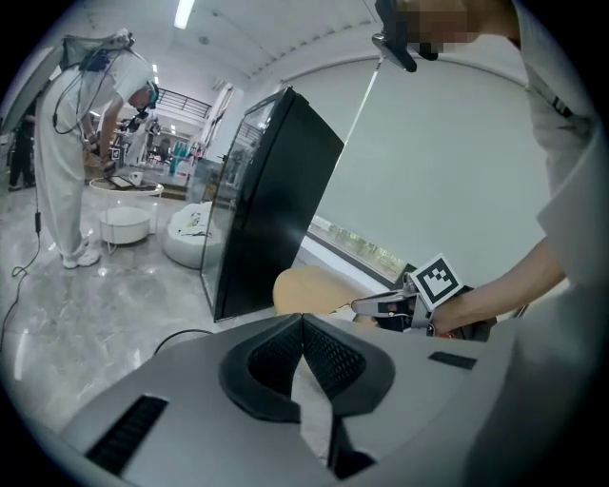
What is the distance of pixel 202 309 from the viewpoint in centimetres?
64.8

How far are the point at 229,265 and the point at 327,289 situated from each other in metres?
0.387

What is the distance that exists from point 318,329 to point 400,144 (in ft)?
4.066

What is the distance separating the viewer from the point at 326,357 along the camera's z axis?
0.252 ft

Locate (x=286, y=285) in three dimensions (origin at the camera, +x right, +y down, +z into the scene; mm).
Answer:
(-46, 130, 428)

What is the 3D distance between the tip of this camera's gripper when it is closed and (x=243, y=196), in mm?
446

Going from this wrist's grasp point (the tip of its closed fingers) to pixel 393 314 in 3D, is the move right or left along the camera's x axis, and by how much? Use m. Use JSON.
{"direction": "right", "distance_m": 0.148}

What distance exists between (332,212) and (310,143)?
67.1 centimetres

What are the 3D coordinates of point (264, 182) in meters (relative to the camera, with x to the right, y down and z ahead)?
(-0.129, -0.209, 0.463)

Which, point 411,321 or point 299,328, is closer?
point 299,328

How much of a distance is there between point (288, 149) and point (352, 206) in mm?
704

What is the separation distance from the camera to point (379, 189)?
2.944ft

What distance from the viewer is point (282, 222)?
0.602 metres

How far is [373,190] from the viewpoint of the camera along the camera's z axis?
92.2cm

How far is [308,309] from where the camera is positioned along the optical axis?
36.5 centimetres

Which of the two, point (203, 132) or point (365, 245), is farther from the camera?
point (203, 132)

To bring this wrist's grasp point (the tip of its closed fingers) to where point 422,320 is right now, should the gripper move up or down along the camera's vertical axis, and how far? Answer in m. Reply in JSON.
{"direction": "down", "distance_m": 0.064}

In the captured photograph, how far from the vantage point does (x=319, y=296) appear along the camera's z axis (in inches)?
17.47

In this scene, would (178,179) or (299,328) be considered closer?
(299,328)

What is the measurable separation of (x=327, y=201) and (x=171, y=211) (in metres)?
2.091

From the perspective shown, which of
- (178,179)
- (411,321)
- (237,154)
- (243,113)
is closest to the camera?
(411,321)

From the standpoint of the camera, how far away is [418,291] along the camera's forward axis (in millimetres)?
183

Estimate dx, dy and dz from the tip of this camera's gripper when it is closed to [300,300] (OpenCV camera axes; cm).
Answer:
(-1.3, 10.7, 28.1)

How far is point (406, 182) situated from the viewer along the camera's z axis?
30.84 inches

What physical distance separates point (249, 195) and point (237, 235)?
15.0cm

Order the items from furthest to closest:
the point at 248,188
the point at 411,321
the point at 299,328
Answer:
1. the point at 248,188
2. the point at 411,321
3. the point at 299,328

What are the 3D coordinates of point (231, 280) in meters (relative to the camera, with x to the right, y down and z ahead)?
(-0.298, 0.157, 0.569)
